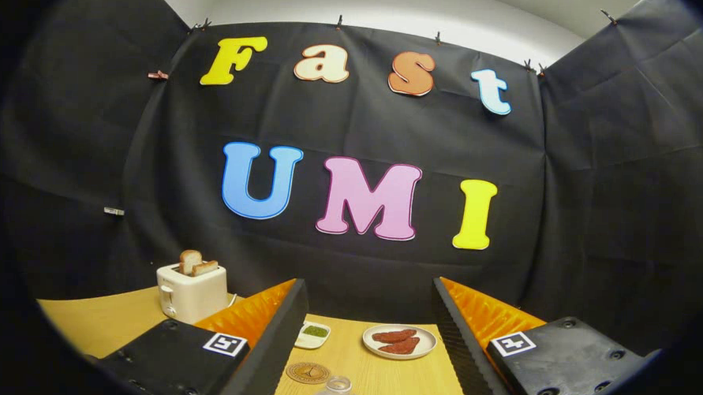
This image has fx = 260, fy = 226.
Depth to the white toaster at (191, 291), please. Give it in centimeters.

50.6

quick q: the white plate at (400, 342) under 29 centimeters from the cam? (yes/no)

no

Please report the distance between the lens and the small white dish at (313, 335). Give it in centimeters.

57.6

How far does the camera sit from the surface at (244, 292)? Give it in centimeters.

85.8

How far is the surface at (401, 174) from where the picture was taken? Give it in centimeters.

89.3

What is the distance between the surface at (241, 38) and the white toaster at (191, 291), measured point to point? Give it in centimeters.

130.3

